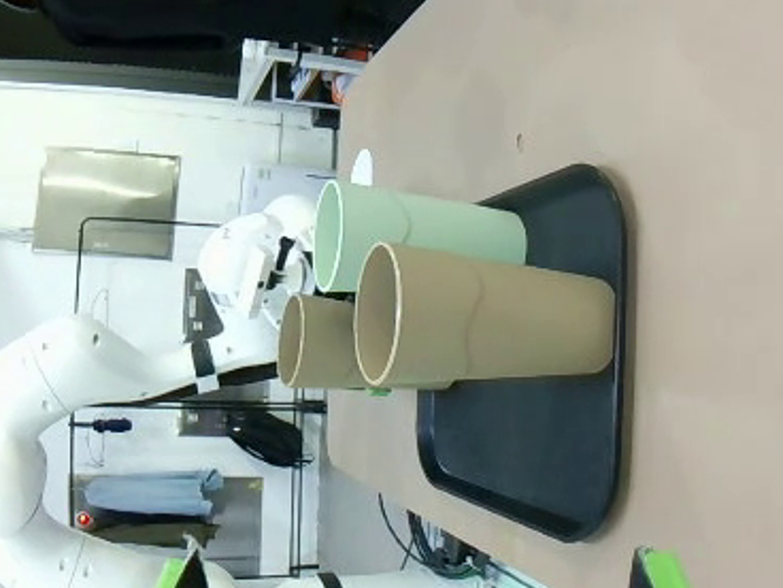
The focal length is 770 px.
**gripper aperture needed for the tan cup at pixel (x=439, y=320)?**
2.7in.

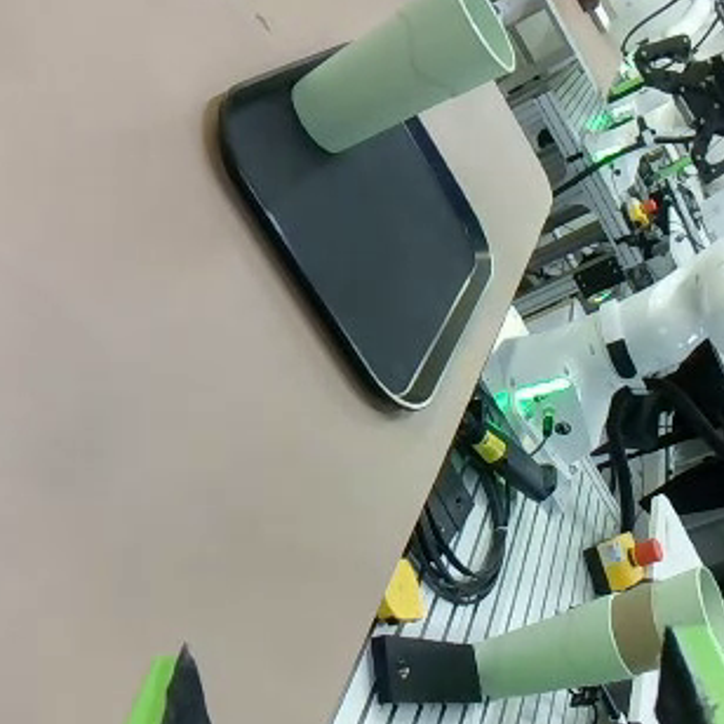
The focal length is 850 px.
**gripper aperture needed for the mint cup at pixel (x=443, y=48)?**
2.7in.

